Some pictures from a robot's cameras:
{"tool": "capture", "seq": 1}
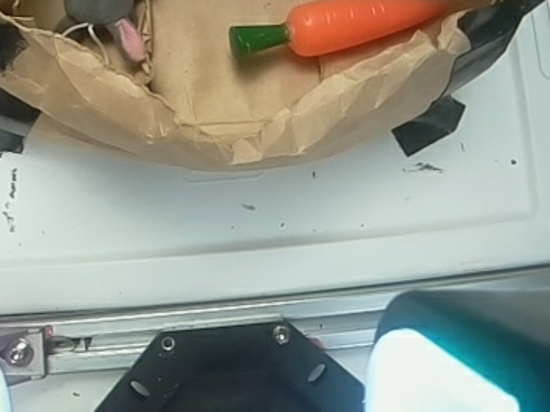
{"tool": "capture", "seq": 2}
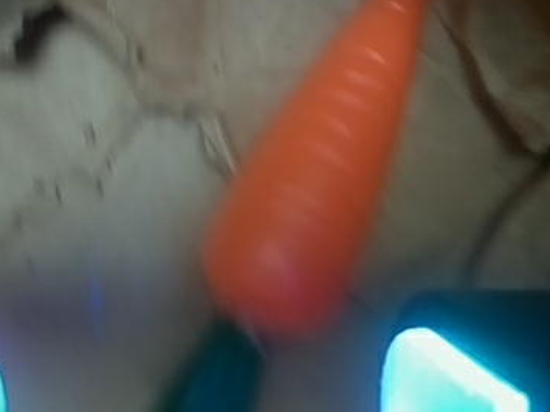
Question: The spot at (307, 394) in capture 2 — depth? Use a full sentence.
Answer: Relative to the camera, the spot at (307, 394) in capture 2 sits at a depth of 12.5 cm.

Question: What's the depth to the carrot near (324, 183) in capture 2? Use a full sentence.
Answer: The camera sees the carrot near (324, 183) in capture 2 at a depth of 10.4 cm.

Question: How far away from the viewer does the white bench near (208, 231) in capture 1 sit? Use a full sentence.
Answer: Seen from the camera, the white bench near (208, 231) in capture 1 lies at a depth of 28.8 cm.

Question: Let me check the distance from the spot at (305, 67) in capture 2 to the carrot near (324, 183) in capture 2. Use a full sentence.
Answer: The carrot near (324, 183) in capture 2 lies at a distance from the spot at (305, 67) in capture 2 of about 3.6 cm.

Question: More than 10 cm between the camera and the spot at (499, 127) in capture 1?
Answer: yes

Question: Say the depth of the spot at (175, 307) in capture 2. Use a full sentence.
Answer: The range from the camera to the spot at (175, 307) in capture 2 is 11.6 cm.

